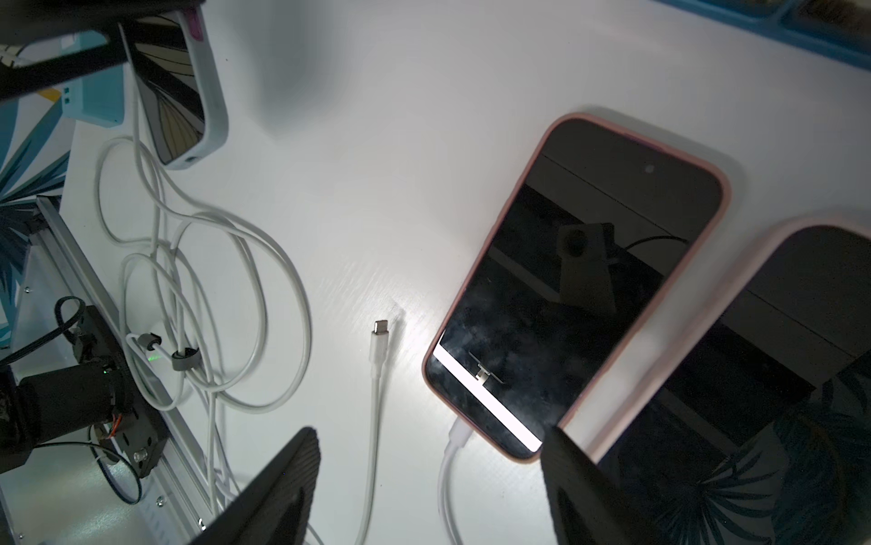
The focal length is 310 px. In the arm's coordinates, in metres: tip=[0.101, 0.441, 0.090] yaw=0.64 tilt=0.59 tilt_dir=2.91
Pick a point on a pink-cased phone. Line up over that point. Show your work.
Pink-cased phone: at (579, 282)
Spot straight below the gripper: (483, 369)
Error right in the picture ≈ 0.044 m
Error up in the picture ≈ 0.044 m
Picture right, in the arm's axes = (cos(yaw), sin(yaw)) = (cos(0.64), sin(0.64)) = (0.802, 0.597)
Picture up, in the arm's axes = (-sin(yaw), cos(yaw)) = (-0.597, 0.802)
Move = error right · picture right + error up · picture up = 0.044 · (0.802, 0.597) + 0.044 · (-0.597, 0.802) = (0.009, 0.062) m
New position = tip + move = (0.101, 0.441) + (0.009, 0.062) = (0.110, 0.503) m
Distance to move = √(0.009² + 0.062²) = 0.063 m
Lined up before the move (within 0.02 m)? 0.063 ≥ 0.02, so no
